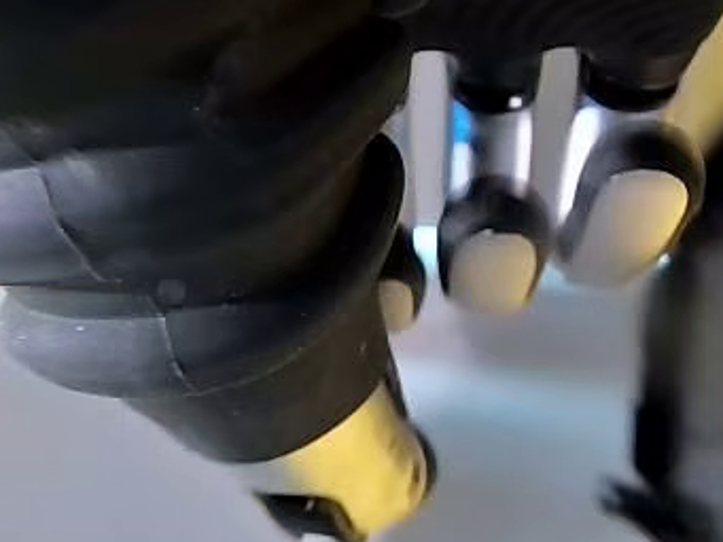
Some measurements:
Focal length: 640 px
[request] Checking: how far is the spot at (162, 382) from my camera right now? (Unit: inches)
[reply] About 2.9 in
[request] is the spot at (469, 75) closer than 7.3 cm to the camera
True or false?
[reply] False
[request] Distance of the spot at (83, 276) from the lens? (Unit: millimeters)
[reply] About 66 mm
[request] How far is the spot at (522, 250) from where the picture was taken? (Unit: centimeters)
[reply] About 13.1 cm
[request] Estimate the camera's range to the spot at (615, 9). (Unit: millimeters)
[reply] About 87 mm
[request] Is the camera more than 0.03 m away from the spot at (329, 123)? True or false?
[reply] True
